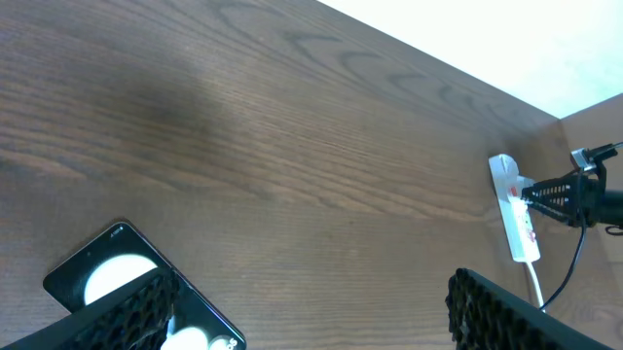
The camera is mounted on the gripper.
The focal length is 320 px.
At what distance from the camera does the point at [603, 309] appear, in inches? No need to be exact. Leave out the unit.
27
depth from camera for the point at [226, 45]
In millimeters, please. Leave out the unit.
396
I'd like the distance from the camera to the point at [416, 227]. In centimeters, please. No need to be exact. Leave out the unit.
47
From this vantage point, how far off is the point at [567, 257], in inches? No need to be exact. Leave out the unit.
27
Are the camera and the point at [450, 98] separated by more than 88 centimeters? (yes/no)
No.
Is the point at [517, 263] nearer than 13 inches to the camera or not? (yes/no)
No.
